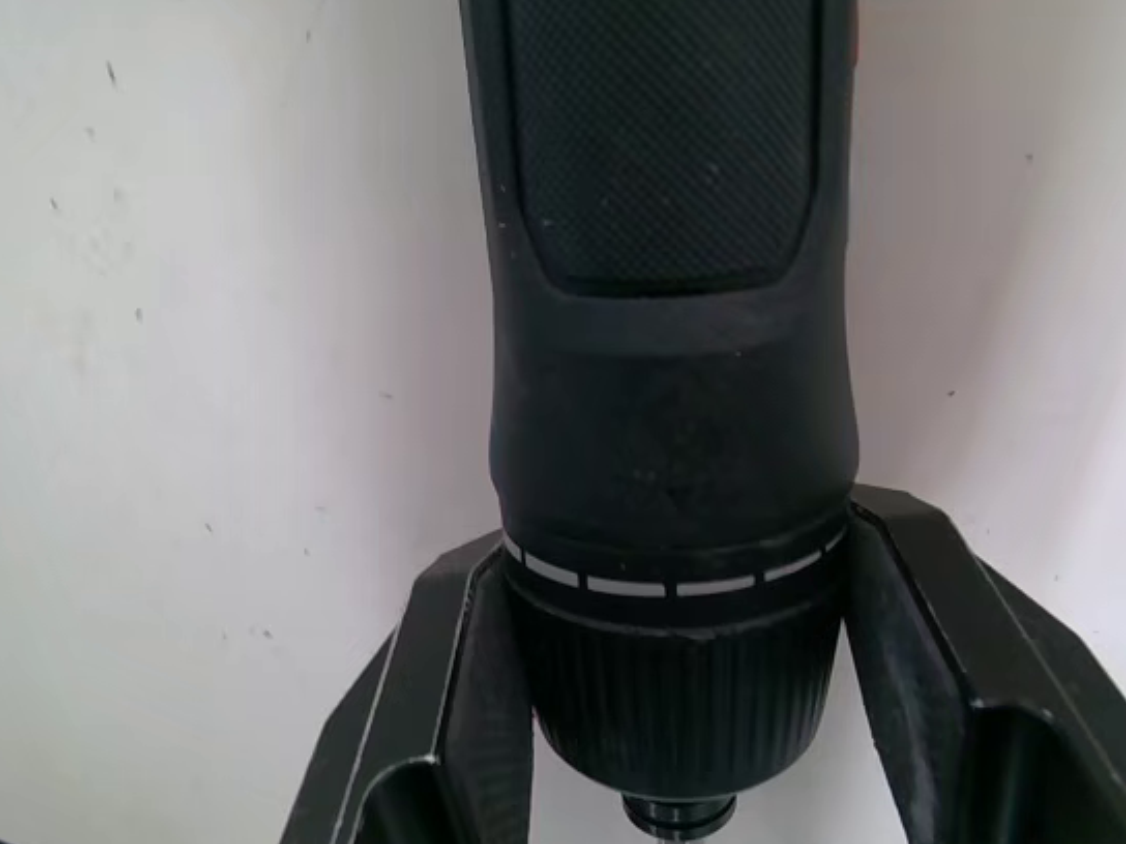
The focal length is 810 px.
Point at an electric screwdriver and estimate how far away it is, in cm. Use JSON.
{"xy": [663, 116], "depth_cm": 6.2}
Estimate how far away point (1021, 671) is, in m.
0.063
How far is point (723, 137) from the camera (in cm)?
6.3
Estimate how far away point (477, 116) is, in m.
0.069
